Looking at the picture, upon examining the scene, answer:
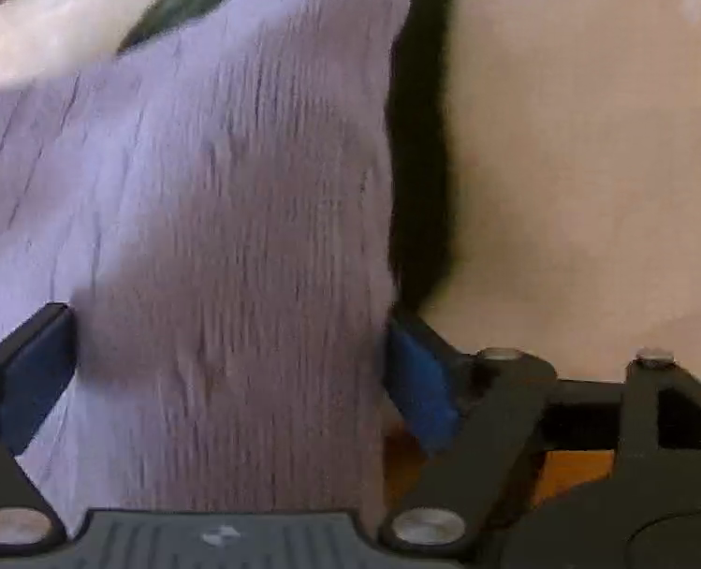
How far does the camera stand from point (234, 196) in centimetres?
13.0

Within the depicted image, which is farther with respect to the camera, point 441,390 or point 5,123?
point 5,123

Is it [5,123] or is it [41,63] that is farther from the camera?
[41,63]

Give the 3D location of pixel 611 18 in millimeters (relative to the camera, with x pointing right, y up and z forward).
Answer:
(87, 80, 203)

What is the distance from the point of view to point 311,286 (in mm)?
127

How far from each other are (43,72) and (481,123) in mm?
251

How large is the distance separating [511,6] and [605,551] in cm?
20.5

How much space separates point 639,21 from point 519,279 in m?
0.09

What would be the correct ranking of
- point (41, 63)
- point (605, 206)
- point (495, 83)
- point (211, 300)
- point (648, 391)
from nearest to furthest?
point (648, 391) < point (211, 300) < point (605, 206) < point (495, 83) < point (41, 63)

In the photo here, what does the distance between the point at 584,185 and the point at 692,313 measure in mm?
48

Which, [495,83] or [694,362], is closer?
[694,362]

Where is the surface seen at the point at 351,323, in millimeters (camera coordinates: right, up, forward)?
(0, -7, 128)

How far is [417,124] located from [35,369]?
0.15 meters

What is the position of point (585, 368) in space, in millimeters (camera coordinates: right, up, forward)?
(60, -23, 172)

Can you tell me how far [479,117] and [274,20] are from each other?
82 millimetres

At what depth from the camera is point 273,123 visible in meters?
0.14

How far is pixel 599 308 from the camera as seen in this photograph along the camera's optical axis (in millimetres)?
176

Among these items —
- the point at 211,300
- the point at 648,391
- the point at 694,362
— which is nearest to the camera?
the point at 648,391

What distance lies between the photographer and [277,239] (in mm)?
128

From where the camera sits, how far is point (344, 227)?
0.13m

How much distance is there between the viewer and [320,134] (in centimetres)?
14.0

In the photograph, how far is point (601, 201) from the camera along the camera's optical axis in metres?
0.18

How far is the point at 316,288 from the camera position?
127 millimetres
